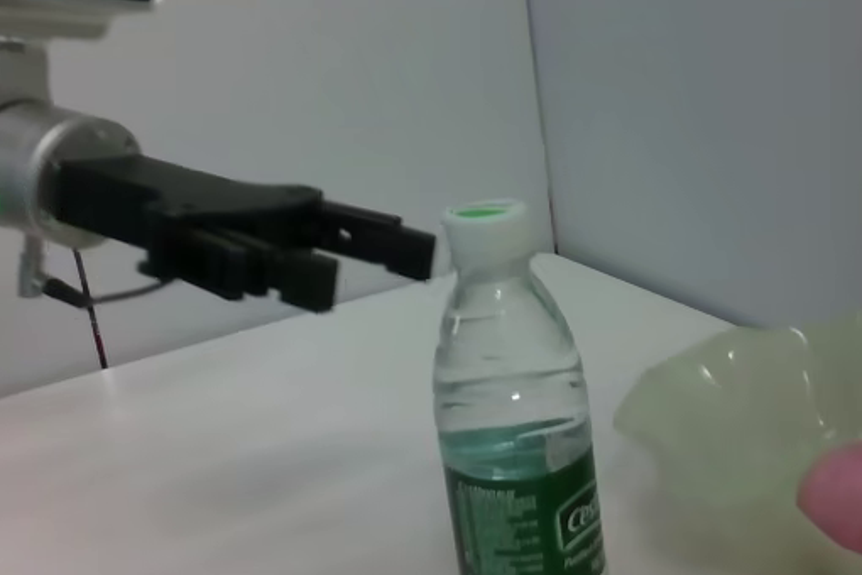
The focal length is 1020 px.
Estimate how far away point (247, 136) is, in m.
0.81
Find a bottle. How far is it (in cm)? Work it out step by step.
Pixel: (519, 442)
Edges: (434, 416), (587, 398)
Apparent size = √((587 − 434)² + (416 − 398)²) = 154 px
Real size ≈ 5.9 cm
Distance from the camera = focal length × real size / apparent size = 1020 × 5.9 / 154 = 39.1 cm
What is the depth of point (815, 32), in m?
0.58
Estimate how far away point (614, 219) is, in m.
0.84
